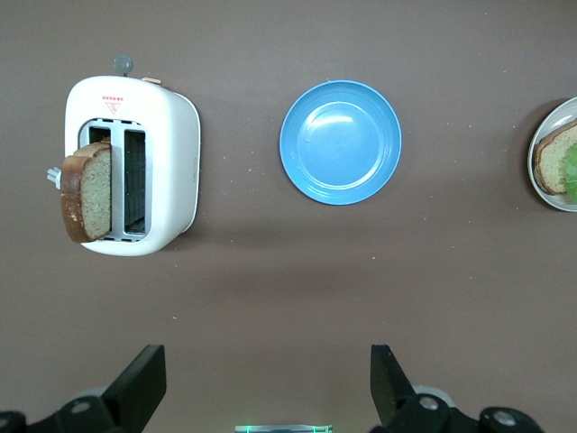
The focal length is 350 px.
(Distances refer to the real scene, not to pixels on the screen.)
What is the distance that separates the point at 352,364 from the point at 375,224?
11.16 inches

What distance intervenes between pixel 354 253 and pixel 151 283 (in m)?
0.372

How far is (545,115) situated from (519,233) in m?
0.209

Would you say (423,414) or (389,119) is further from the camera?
(389,119)

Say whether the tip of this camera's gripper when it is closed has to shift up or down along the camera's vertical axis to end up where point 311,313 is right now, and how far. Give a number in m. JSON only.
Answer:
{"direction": "down", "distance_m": 0.112}

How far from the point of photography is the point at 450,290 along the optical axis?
0.657 metres

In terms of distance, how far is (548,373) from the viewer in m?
0.703

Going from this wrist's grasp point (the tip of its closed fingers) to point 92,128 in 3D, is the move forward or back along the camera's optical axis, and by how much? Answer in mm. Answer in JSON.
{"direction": "forward", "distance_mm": 264}

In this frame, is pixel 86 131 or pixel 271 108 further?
pixel 271 108

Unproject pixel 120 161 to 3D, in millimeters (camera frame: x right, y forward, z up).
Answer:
(-210, 426, 72)

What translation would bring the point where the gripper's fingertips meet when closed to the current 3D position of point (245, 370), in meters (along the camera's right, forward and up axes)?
(-0.079, 0.509, -0.227)

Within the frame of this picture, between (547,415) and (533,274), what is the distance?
0.319m

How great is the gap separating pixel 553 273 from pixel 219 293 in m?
0.631

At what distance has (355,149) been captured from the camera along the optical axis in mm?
587

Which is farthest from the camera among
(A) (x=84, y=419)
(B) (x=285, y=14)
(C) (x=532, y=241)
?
(C) (x=532, y=241)

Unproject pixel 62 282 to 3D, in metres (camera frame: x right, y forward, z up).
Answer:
(-0.411, 0.621, -0.112)

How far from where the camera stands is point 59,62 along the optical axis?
54.5 cm

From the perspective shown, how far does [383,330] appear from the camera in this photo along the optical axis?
2.193 ft

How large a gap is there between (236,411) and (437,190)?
57.4cm

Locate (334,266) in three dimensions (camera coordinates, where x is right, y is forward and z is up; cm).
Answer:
(7.7, 63.6, -8.4)

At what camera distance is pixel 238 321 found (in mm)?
651

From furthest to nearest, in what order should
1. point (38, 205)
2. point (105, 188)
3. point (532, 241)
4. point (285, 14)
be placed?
1. point (532, 241)
2. point (38, 205)
3. point (285, 14)
4. point (105, 188)

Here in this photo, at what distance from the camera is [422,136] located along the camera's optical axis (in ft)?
1.951

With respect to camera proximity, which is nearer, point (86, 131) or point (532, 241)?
point (86, 131)

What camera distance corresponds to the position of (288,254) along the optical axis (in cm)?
62.8

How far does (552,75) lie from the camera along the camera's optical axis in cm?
58.3

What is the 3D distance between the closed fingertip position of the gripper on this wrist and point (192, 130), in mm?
430
